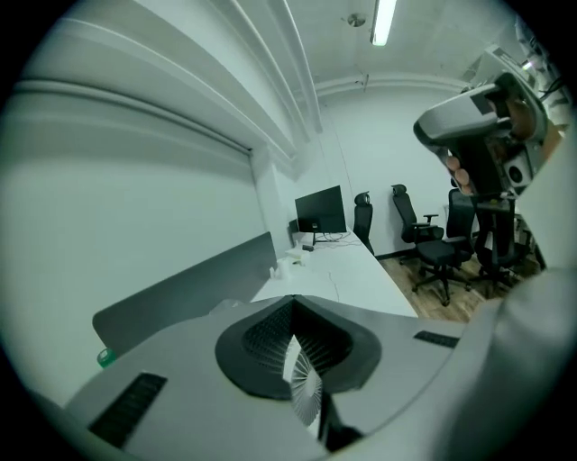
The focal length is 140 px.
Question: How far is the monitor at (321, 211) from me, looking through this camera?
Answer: 113.1 cm.

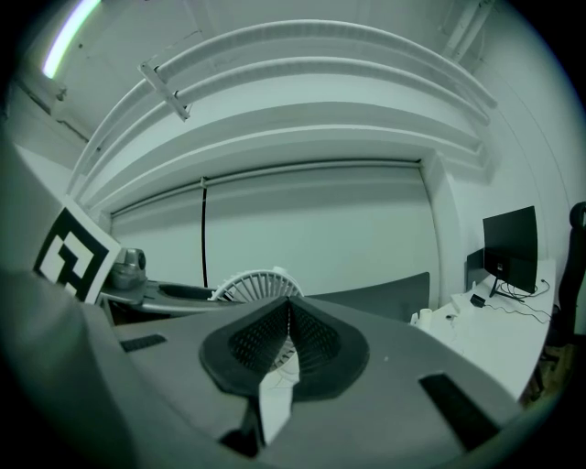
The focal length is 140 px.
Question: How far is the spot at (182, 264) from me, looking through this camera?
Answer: 86.7 cm.

